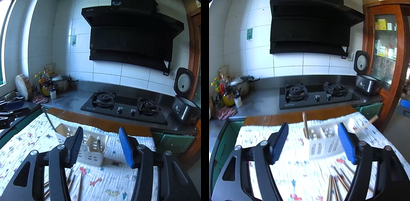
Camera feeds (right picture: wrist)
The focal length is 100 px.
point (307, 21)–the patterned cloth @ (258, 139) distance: 41.5 inches.
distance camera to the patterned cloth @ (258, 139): 15.6 inches.
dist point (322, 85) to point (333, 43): 20.6 inches.
